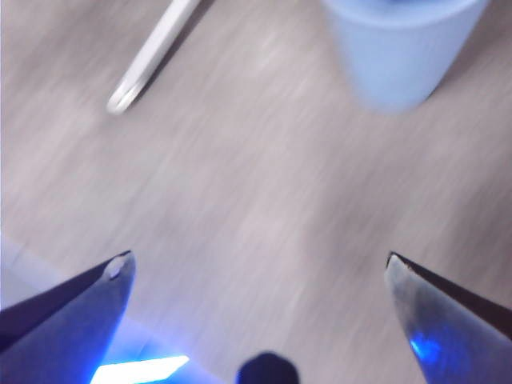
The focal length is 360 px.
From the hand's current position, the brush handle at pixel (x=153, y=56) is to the left.
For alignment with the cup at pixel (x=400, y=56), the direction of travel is right.
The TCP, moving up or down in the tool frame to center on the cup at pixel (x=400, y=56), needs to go 7 centimetres up.
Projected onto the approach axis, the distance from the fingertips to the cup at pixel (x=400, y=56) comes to 6 centimetres.
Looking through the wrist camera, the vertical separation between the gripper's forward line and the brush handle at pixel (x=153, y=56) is 7 centimetres up.
